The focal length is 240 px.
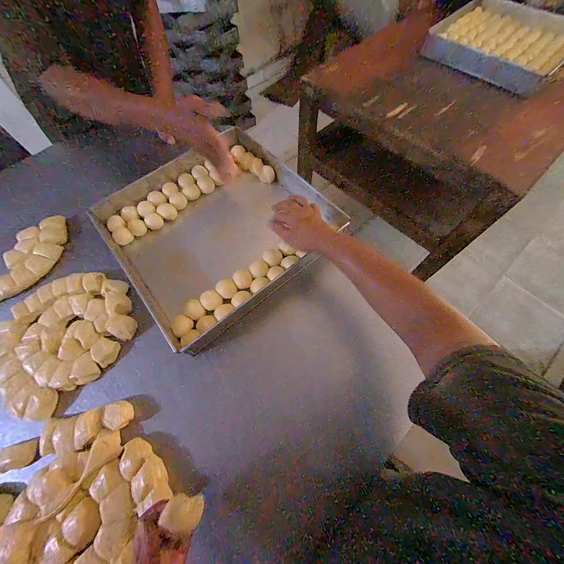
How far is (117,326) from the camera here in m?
0.472

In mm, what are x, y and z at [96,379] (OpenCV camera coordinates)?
(-340, 180, 442)

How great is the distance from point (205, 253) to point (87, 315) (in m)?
0.258

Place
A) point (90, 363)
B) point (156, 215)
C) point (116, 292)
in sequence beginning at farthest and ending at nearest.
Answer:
point (156, 215) → point (116, 292) → point (90, 363)

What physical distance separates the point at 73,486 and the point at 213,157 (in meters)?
0.700

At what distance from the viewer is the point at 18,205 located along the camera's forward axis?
0.596 meters

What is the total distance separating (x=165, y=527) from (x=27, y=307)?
0.497 meters

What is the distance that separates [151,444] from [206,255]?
359 mm

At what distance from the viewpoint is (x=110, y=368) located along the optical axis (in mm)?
454

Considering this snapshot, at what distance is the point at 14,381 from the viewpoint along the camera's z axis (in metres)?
0.432

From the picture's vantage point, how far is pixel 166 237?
1.854ft

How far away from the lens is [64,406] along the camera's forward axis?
1.392ft

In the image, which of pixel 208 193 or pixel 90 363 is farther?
pixel 208 193

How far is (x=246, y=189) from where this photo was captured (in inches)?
23.85

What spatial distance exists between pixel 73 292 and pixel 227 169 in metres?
0.443

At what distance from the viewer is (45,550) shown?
337mm

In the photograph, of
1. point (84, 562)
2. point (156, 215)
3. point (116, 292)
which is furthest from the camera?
point (156, 215)

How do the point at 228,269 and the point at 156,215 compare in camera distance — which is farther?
the point at 156,215

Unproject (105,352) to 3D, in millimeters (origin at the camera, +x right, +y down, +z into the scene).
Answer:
(-337, 133, 458)

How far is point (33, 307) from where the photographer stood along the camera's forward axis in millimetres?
494

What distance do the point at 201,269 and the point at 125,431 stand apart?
315 millimetres

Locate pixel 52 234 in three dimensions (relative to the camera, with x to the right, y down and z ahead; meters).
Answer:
(-0.543, -0.113, 0.569)

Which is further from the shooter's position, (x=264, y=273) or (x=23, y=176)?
(x=23, y=176)
